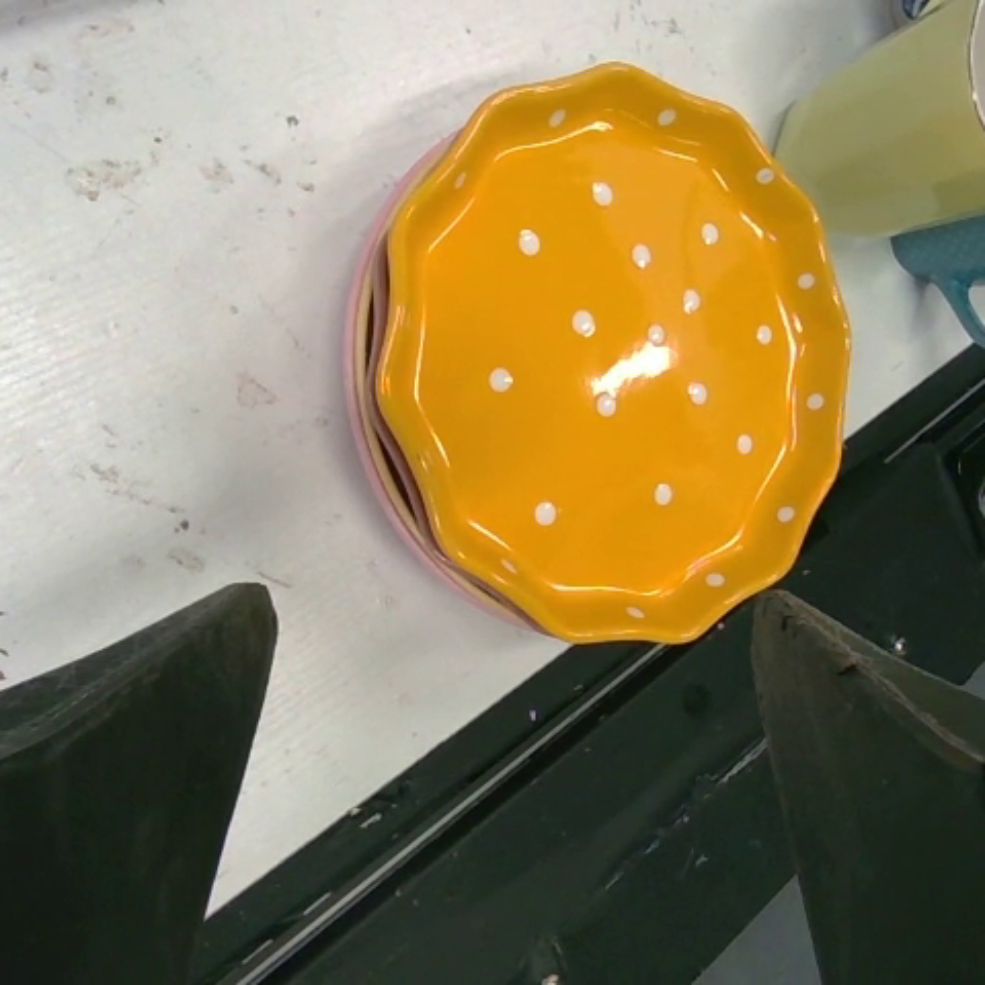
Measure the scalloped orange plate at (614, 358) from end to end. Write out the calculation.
True size ≈ 19.2 cm
Opposite edges: (586, 639), (640, 71)
Apparent size = √((640 - 586)² + (639 - 71)²) = 571 px
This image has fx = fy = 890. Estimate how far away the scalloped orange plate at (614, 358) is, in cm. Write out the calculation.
Depth = focal length × true size / apparent size = 890 × 19.2 / 571 = 29.9 cm
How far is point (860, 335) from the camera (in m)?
0.446
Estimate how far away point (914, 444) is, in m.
0.472
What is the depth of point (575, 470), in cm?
30.8
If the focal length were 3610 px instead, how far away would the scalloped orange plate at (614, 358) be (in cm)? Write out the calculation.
Depth = focal length × true size / apparent size = 3610 × 19.2 / 571 = 121.4 cm
